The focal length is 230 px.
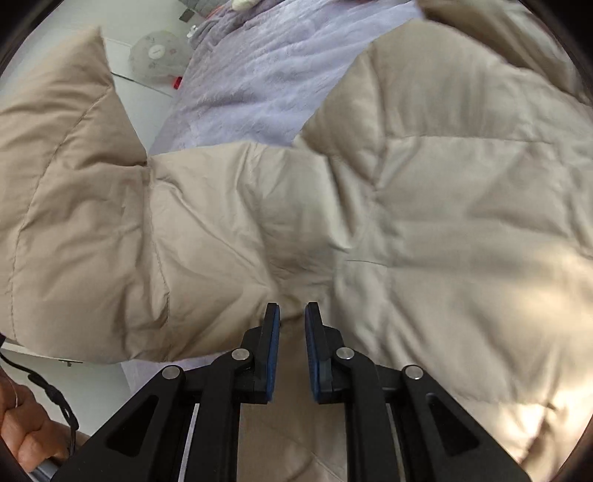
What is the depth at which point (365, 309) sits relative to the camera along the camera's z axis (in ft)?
0.304

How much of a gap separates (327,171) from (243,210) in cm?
5.9

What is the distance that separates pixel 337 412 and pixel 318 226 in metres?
0.093

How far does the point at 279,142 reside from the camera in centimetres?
19.8

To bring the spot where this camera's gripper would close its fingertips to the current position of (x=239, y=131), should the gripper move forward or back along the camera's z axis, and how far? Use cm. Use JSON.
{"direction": "forward", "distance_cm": 13.3}

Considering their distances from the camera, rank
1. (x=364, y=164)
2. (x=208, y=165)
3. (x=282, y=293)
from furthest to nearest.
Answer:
(x=208, y=165) → (x=282, y=293) → (x=364, y=164)

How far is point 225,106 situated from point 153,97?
177.4 cm

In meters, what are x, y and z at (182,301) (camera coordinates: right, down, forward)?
(-0.064, 0.028, 0.121)

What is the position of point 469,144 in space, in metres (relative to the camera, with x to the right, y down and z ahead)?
(0.076, -0.046, 0.067)

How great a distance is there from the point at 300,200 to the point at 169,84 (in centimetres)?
209.6

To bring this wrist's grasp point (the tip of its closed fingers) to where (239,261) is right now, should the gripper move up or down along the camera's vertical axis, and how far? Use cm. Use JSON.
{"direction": "up", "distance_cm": 3.1}

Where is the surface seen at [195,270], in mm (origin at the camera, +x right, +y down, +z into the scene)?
(-59, 11, 130)

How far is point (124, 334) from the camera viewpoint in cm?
9.9

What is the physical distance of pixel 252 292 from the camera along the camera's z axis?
0.126 meters

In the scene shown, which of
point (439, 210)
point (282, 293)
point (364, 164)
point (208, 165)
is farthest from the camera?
point (208, 165)

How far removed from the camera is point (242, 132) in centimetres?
25.7

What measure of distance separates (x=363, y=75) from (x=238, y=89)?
0.985 feet

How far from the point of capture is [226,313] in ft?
0.412

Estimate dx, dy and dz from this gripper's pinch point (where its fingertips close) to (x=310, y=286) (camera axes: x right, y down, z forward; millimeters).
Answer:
(9, -19, -14)

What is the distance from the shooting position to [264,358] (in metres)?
0.075

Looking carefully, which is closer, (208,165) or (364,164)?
(364,164)

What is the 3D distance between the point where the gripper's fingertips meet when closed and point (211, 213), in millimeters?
84

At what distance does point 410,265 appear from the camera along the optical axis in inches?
3.33

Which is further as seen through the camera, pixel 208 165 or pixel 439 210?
pixel 208 165

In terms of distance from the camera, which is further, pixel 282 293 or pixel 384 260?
pixel 282 293

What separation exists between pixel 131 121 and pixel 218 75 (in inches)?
57.35

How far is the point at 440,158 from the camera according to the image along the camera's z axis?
75 millimetres
